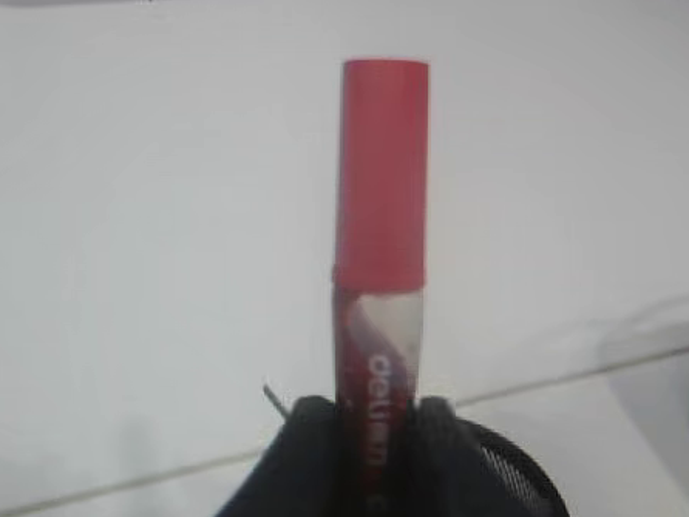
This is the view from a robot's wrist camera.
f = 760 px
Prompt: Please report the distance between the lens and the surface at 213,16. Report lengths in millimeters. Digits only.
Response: 788

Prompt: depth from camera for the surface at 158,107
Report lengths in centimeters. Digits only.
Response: 63.9

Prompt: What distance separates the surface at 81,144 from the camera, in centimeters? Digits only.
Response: 58.8

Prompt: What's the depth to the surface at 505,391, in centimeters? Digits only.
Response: 41.8

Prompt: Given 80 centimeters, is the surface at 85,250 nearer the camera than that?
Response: yes

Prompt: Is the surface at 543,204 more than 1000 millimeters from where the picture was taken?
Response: no

